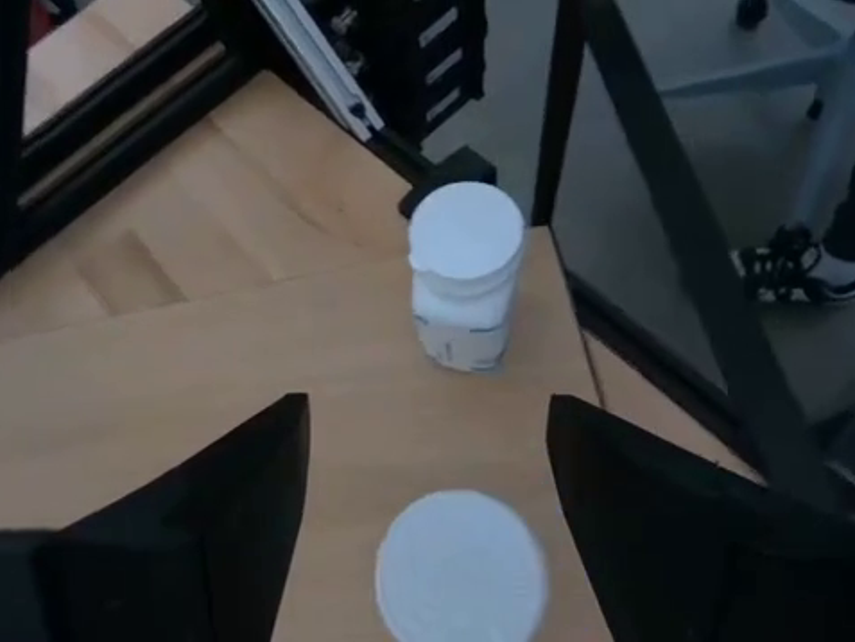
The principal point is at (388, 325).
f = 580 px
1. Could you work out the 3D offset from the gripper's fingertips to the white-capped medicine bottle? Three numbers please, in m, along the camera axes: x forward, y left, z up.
(0.086, -0.016, 0.051)
